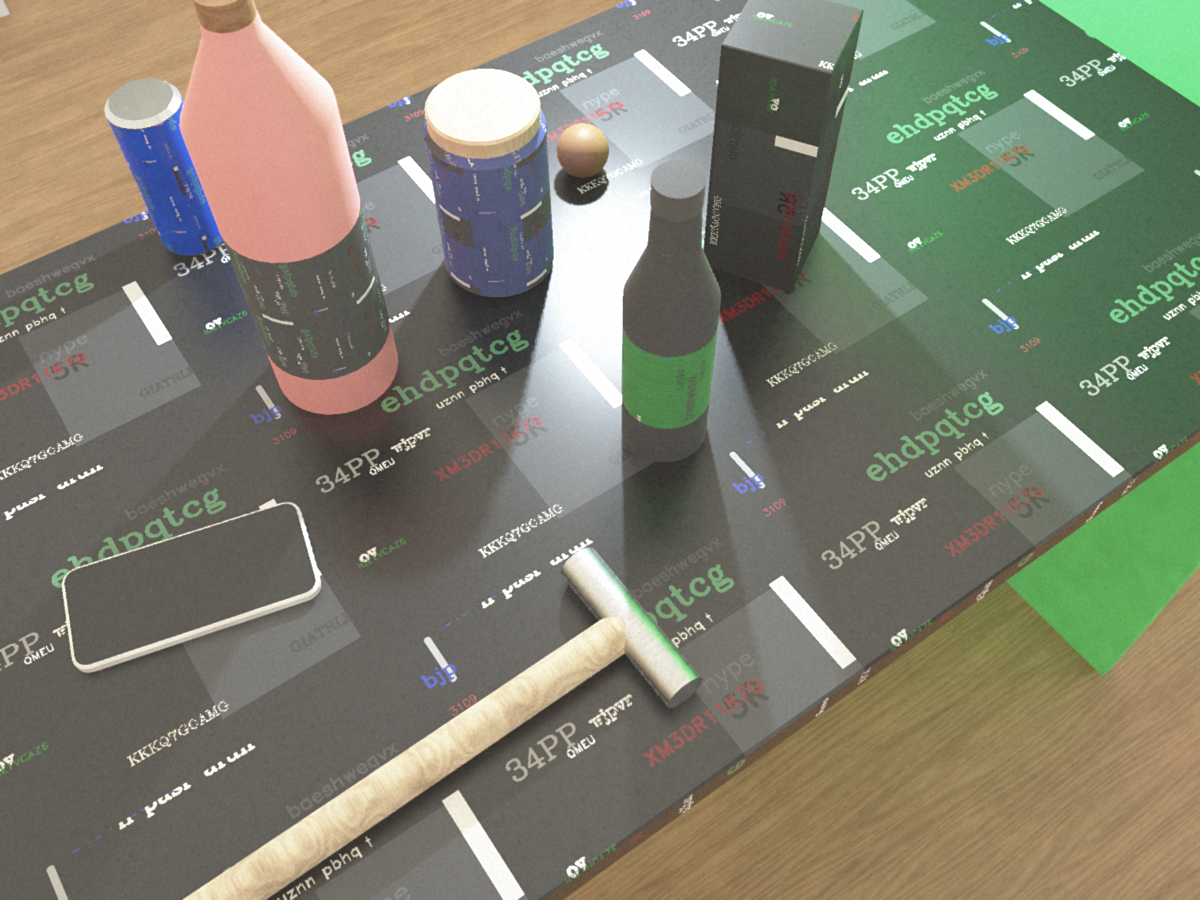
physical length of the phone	15.6 cm
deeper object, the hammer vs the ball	the ball
